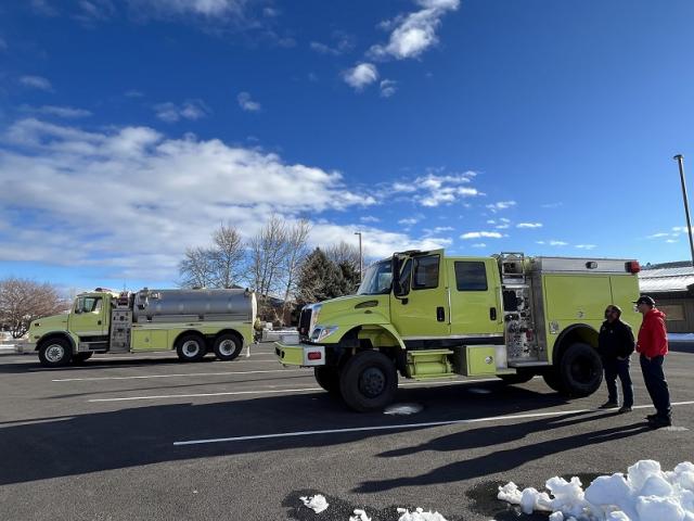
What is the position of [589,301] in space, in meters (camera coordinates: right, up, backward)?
(4.88, -0.82, -9.97)

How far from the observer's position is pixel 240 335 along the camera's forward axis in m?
20.3

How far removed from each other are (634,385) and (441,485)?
8332mm

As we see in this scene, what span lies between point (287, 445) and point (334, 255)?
68.5m

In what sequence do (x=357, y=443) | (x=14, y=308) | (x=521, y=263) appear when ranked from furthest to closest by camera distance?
(x=14, y=308)
(x=521, y=263)
(x=357, y=443)

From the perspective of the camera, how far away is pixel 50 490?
16.1ft

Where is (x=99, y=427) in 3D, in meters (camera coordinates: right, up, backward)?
(-3.86, -2.59, -7.72)

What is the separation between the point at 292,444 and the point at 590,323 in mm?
6672

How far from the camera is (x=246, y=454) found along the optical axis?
19.8 ft

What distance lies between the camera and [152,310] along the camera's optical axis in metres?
19.6

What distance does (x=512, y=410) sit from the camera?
850 cm

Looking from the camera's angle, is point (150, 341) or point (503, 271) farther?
point (150, 341)

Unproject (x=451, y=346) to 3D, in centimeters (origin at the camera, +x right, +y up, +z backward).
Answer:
(193, -159, -914)

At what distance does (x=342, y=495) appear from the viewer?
4691mm

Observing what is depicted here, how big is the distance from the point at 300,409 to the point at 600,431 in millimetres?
4788

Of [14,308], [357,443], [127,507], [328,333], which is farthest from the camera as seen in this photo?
[14,308]

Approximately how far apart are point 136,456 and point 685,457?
21.2ft

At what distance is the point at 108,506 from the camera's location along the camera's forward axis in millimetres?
4492

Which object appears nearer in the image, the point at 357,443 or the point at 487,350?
the point at 357,443

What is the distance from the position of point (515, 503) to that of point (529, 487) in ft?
0.81

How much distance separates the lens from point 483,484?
16.2ft

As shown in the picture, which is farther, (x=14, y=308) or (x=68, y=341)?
(x=14, y=308)

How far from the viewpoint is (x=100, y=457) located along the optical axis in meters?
6.03
